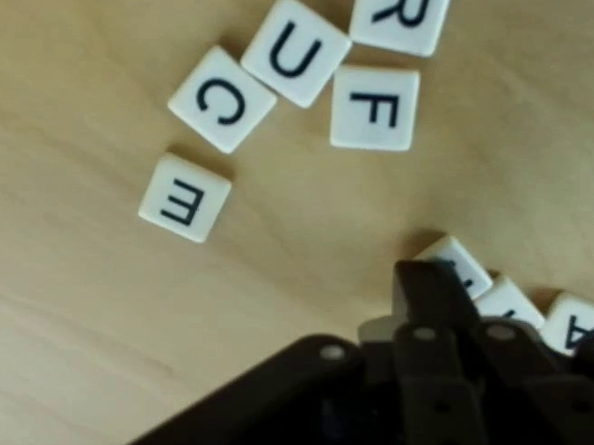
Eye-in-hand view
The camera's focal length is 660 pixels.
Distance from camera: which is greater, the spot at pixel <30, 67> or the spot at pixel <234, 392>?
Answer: The spot at pixel <30, 67>.
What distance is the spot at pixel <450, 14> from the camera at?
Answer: 14.3 centimetres.
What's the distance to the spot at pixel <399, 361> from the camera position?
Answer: 11.8 centimetres.
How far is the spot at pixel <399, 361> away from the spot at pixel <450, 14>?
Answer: 7.6 centimetres.
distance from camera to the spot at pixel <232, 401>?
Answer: 10.6 centimetres.
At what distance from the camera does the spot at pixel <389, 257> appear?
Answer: 17.2 centimetres.
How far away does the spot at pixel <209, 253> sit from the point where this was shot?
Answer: 17.5 centimetres.
